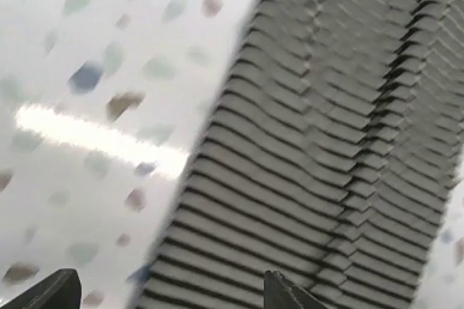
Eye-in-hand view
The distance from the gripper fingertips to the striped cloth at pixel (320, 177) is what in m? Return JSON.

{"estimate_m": 0.172}

